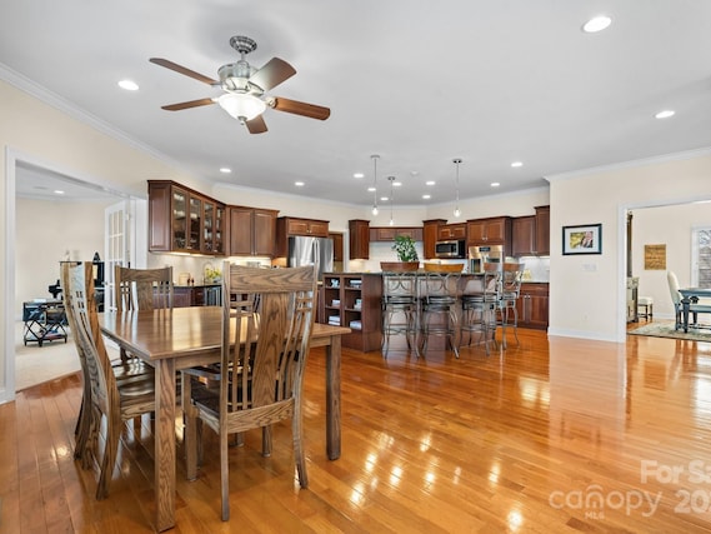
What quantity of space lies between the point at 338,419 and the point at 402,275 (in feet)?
9.11

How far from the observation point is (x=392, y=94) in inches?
129

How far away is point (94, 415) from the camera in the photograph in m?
2.08

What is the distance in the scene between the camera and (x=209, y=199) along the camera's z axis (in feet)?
19.5

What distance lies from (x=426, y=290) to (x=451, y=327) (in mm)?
611

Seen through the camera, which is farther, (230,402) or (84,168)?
(84,168)

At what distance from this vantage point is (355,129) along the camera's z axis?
4148 millimetres

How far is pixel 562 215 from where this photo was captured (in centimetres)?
595

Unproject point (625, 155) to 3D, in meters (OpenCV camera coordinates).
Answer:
(3.71, -1.53, 4.92)

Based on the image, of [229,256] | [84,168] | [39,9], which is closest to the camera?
[39,9]

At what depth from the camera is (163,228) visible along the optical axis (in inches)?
194

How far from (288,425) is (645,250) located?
9.59m

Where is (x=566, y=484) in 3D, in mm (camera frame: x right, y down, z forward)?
(1065, 1094, 1816)

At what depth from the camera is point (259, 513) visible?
1657 mm

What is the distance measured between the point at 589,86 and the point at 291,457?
12.0ft

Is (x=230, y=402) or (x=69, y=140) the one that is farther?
(x=69, y=140)

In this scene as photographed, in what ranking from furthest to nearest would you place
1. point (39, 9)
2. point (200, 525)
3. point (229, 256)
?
point (229, 256)
point (39, 9)
point (200, 525)

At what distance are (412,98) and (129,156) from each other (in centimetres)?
350

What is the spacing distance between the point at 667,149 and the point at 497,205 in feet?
10.3

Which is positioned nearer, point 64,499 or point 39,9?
point 64,499

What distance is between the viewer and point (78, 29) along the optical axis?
2.47m

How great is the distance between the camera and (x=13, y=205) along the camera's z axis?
320 cm

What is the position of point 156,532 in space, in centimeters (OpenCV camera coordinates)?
(-81, 109, 155)
